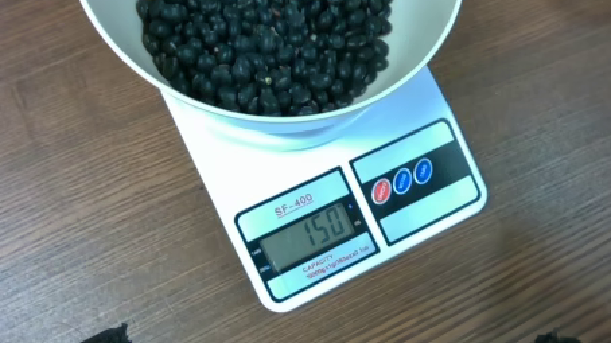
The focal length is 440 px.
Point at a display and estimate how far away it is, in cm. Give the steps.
Position in the image: (325, 227)
Edges: (268, 257), (348, 216)
Apparent size = √((348 − 268)² + (257 − 216)²) = 90 px
Real size ≈ 5.2 cm
Depth = focal length × real size ÷ apparent size = 440 × 5.2 ÷ 90 = 25.4 cm
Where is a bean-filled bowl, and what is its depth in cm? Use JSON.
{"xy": [277, 39], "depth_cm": 23.3}
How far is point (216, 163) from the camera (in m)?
0.25
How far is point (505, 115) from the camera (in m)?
0.30
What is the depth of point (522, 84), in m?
0.31
